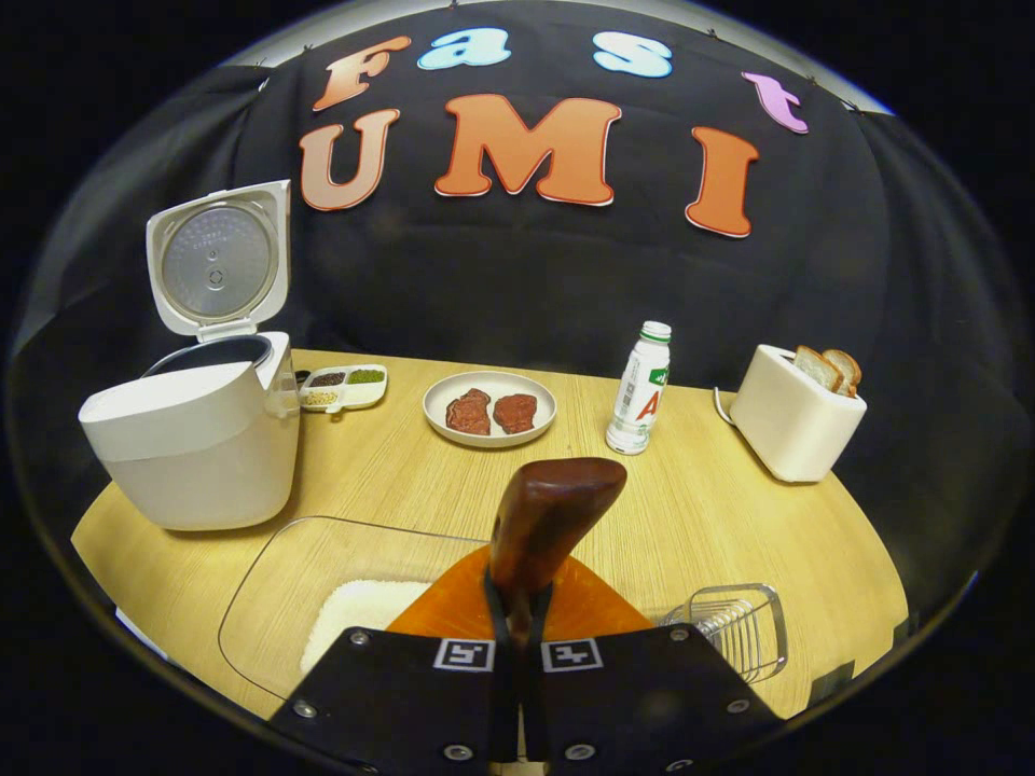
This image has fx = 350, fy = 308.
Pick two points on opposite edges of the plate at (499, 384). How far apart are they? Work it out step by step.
Physical size: about 20.1 cm
Edges: (424, 409), (555, 409)
Apparent size = 555 - 424 = 131 px
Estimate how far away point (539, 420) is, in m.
0.501
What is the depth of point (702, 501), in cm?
35.3
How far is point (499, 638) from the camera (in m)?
0.071
